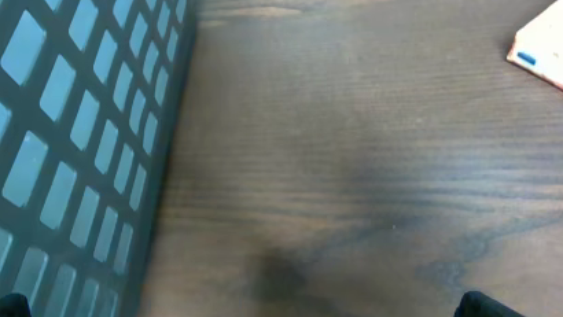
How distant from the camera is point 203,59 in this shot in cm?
35.4

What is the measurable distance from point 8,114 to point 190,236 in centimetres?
16.0

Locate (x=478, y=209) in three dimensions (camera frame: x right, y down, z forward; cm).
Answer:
(10.9, 2.8, 25.9)

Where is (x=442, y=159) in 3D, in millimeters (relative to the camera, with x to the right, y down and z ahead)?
(96, 1, 277)

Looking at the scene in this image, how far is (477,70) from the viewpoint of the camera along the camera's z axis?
0.304 metres

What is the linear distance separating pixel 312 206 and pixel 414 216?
5.9 centimetres

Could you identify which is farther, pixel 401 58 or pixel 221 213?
pixel 401 58

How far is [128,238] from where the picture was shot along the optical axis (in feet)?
0.757

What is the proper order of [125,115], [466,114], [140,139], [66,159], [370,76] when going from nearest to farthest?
1. [66,159]
2. [125,115]
3. [140,139]
4. [466,114]
5. [370,76]

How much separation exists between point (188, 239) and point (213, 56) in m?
0.151

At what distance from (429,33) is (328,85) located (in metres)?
0.081

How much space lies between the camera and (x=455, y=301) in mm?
238

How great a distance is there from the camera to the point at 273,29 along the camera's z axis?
0.357 meters

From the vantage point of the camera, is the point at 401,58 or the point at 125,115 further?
the point at 401,58

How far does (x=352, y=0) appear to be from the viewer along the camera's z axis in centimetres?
35.6

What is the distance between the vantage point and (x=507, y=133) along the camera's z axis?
27.8 centimetres

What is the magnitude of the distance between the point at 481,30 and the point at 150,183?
0.246 metres

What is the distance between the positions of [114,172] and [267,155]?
0.374ft

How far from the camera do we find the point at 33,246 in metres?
0.150

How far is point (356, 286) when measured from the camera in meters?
0.250

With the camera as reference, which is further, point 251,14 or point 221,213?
point 251,14

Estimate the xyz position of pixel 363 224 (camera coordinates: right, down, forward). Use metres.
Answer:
(0.047, 0.039, 0.266)

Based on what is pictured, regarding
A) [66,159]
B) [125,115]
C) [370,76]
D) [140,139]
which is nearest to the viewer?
[66,159]
